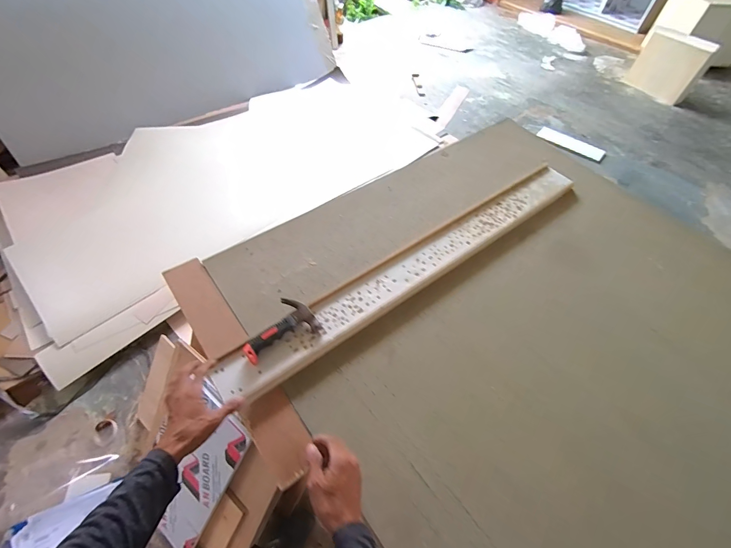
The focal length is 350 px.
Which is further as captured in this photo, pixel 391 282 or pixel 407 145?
pixel 407 145

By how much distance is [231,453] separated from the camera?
990 millimetres

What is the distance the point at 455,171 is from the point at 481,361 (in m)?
0.619

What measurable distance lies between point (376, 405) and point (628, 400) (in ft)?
1.776

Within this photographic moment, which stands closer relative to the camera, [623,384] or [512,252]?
[623,384]

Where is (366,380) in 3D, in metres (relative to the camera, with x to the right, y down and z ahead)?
(0.002, 0.219, 0.705)

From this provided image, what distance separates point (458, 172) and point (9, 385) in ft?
6.089

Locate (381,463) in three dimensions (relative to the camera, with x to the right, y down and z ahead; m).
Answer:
(0.029, 0.344, 0.623)

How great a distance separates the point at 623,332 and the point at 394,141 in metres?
2.183

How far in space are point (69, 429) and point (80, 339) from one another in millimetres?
357

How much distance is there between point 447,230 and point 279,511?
3.462 feet

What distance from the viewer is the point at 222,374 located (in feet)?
2.205

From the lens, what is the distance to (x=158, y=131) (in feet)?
7.152

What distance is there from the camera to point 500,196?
1035mm

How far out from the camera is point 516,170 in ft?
3.654

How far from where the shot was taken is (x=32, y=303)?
1.495 meters

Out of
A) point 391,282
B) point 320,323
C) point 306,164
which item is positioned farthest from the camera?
point 306,164

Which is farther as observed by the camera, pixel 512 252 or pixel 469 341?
pixel 512 252

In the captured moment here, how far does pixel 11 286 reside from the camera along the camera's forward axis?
156.7 cm

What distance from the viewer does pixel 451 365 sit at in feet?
2.424

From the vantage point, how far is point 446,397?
2.279 feet

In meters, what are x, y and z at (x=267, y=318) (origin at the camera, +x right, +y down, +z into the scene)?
(-0.220, 0.099, 0.768)

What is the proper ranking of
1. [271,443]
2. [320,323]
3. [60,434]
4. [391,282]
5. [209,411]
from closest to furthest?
[209,411]
[271,443]
[320,323]
[391,282]
[60,434]
